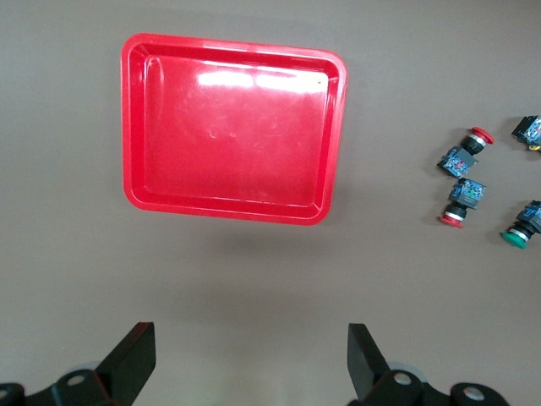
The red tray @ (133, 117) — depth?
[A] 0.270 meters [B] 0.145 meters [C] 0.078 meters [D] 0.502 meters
[D]

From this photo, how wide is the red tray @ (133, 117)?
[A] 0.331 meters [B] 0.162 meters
[A]

